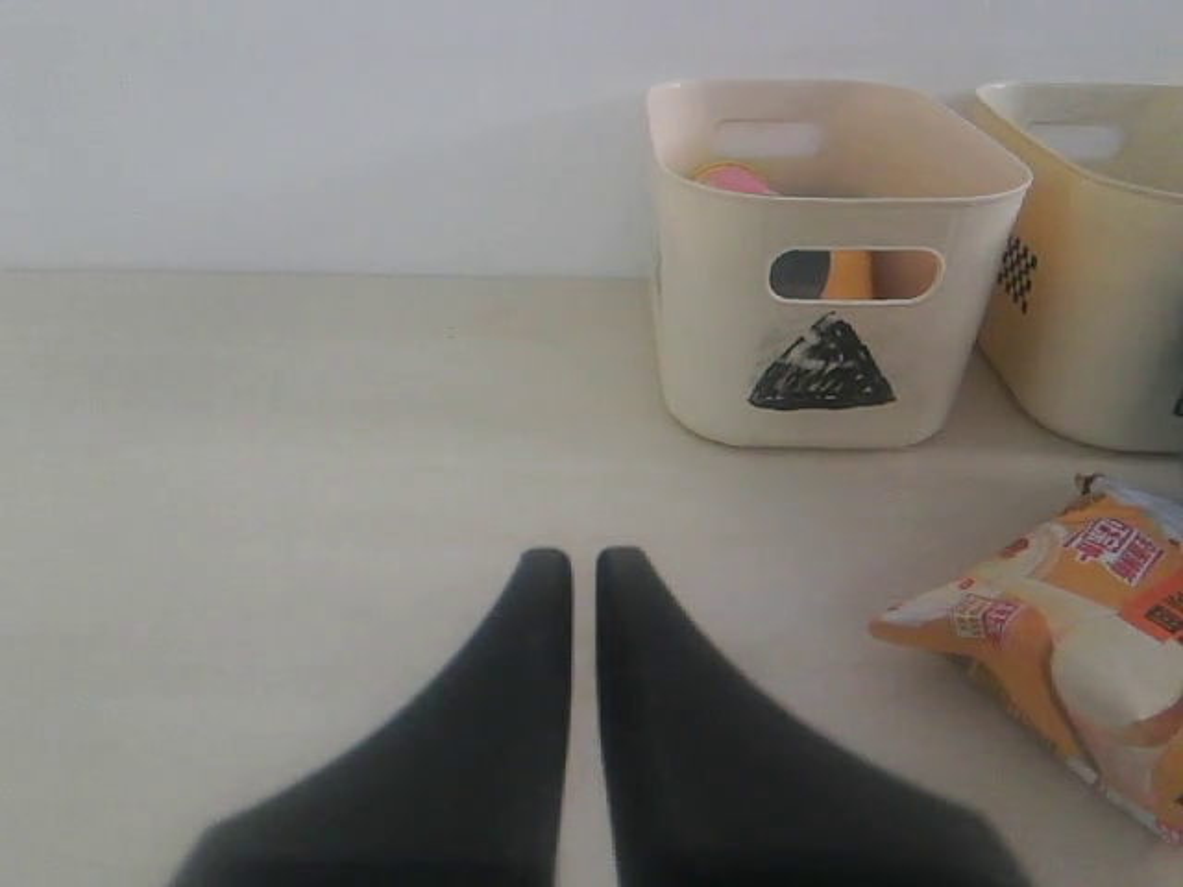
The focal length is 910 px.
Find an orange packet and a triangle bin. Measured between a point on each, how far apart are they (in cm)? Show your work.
Orange packet: at (1071, 647), depth ≈ 30.7 cm
Triangle bin: at (714, 333), depth ≈ 45.3 cm
Difference across the image ≈ 15.2 cm
Depth difference = 45.3 - 30.7 = 14.6 cm
Straight-line distance = √(difference across the image² + depth difference²) = √(15.2² + 14.6²) = 21.1 cm
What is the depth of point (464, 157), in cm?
64.4
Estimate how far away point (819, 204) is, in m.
0.402
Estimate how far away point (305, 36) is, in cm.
60.3
